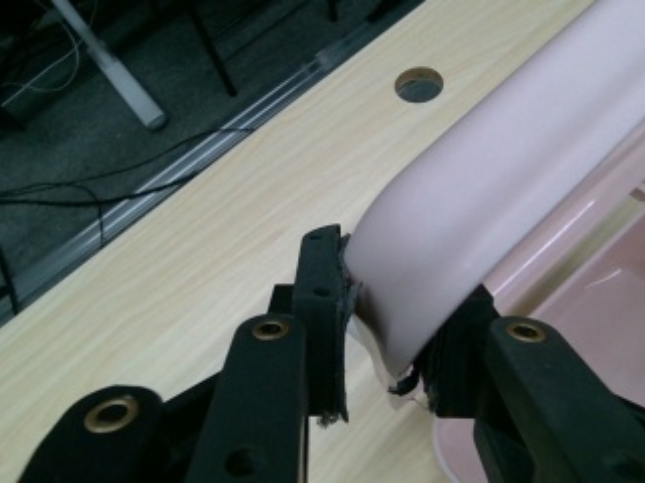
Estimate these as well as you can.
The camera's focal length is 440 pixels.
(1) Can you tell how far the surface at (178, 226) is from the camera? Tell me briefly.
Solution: I'd estimate 43.0 centimeters.
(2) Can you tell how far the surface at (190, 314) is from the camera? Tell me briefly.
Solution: I'd estimate 38.7 centimeters.
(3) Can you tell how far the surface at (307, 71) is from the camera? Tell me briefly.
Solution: I'd estimate 137.1 centimeters.
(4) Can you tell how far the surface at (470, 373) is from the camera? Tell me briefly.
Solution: I'd estimate 8.1 centimeters.
